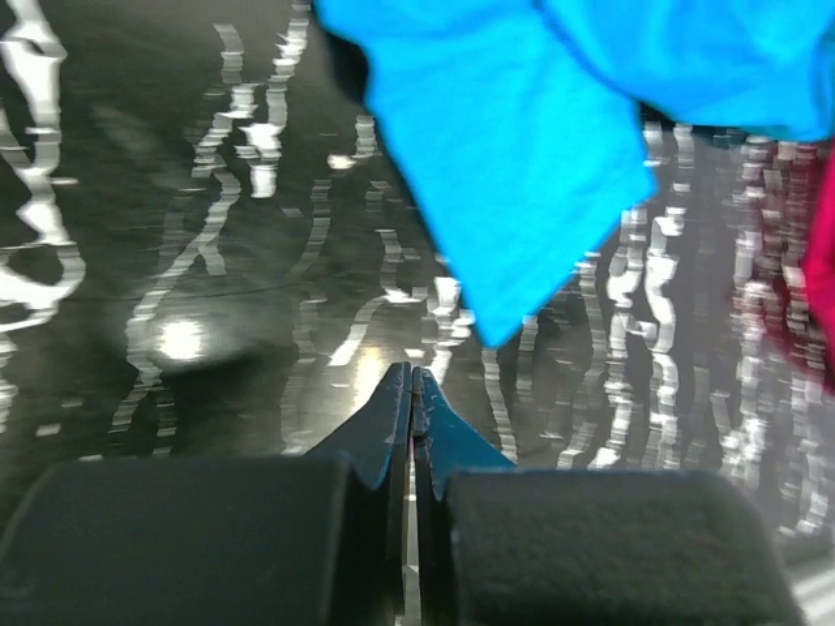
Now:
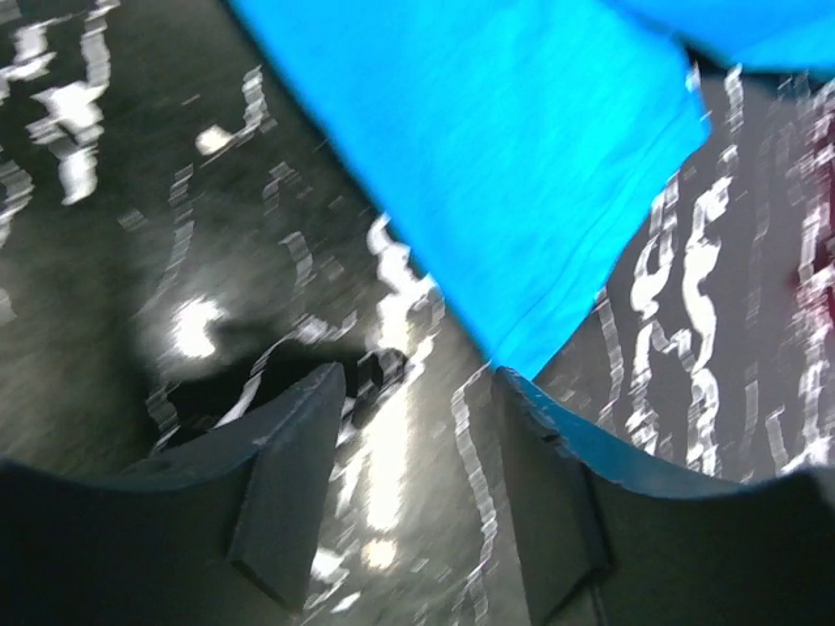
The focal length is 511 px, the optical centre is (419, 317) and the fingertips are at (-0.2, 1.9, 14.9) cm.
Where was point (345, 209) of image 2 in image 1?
[416, 214]
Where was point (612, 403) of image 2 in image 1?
[597, 369]
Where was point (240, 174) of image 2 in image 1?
[354, 184]
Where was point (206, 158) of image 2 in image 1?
[333, 171]
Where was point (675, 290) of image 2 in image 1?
[640, 288]
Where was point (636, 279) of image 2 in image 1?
[610, 276]
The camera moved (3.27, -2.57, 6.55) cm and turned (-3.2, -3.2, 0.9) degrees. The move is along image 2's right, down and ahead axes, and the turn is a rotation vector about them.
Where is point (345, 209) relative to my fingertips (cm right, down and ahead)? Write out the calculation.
Match in image 1: (416, 214)
Lens distortion: small
Corrected for the turn = (416, 214) rotated by (3.2, 3.2, -0.9) degrees = (443, 184)
Shift in x = 443 - 345 = 98 px
Pixels from centre = 443 - 419 = 24 px
Depth = (focal length * move right - pixels from centre * move ahead) / shift = (511 * 3.27 - 24 * 6.55) / 98 = (1670.97 - 157.2) / 98 = 1513.77 / 98 = 15.4 cm
Right of the camera = (x - centre x) * depth / focal length = (345 - 419) * 15.4 / 511 = -2.2 cm
Down from the camera = (y - centre y) * depth / focal length = (209 - 317) * 15.4 / 511 = -3.3 cm
Offset = (right, down, depth) - fingertips = (-2.2, -3.3, 15.4) - (-0.2, 1.9, 14.9) = (-2.0, -5.2, 0.5) cm
Would the fingertips close on that exact spot? no
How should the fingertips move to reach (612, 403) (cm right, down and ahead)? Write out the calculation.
Match in image 1: (597, 369)
Lens distortion: small
Corrected for the turn = (597, 369) rotated by (3.2, 3.2, -0.9) degrees = (629, 338)
Shift in y = 338 - 403 = -65 px
Pixels from centre = 338 - 317 = 21 px
Depth = (focal length * move down - pixels from centre * move ahead) / shift = (511 * (-2.57) - 21 * 6.55) / (-65) = (-1313.27 - 137.55) / (-65) = -1450.82 / (-65) = 22.3 cm
Right of the camera = (x - centre x) * depth / focal length = (612 - 419) * 22.3 / 511 = 8.4 cm
Down from the camera = (y - centre y) * depth / focal length = (403 - 317) * 22.3 / 511 = 3.8 cm
Offset = (right, down, depth) - fingertips = (8.4, 3.8, 22.3) - (-0.2, 1.9, 14.9) = (8.6, 1.9, 7.4) cm
Would the fingertips close on that exact spot? no
